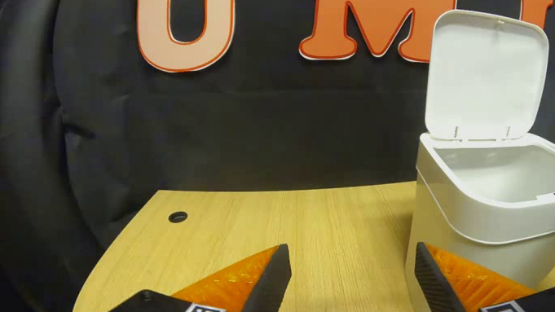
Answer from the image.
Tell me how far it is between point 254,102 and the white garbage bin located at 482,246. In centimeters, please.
52.8
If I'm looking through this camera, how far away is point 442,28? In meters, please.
0.255
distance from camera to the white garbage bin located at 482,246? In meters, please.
0.167
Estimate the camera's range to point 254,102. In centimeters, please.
58.2
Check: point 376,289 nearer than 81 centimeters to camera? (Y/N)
Y
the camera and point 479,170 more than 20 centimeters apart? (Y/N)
Y
